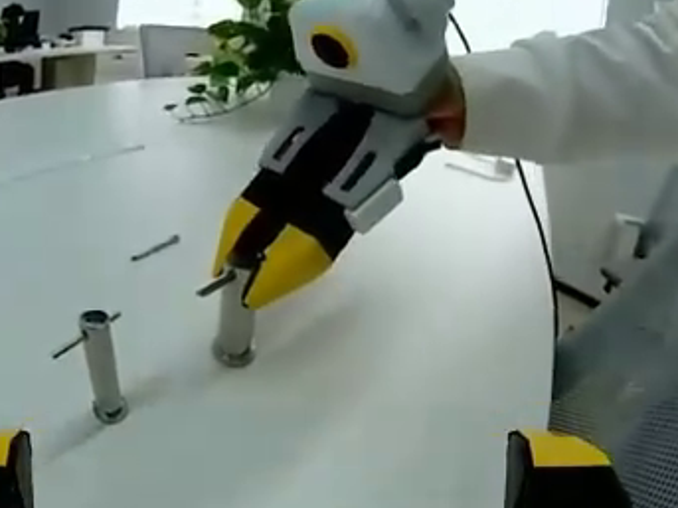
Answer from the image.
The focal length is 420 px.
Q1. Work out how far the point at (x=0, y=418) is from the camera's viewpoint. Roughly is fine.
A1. 6 in.

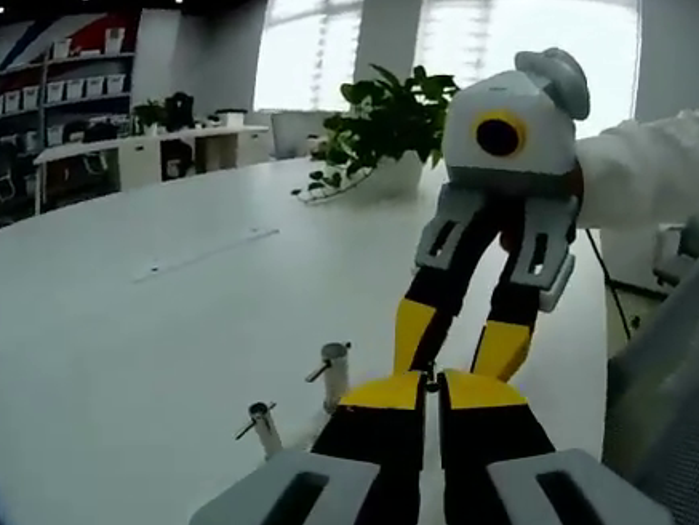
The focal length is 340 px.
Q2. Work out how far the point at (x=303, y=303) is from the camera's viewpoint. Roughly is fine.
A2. 17 in.

